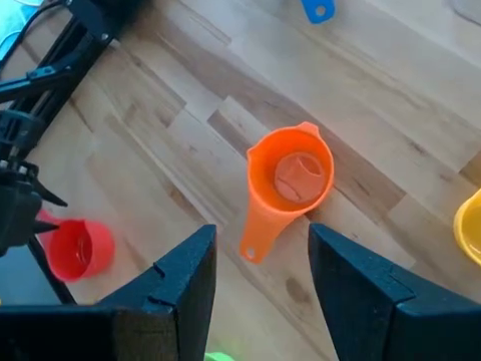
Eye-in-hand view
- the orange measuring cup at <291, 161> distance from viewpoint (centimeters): 37
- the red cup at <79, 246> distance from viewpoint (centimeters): 43
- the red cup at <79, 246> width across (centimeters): 9
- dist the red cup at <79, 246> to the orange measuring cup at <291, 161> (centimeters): 30
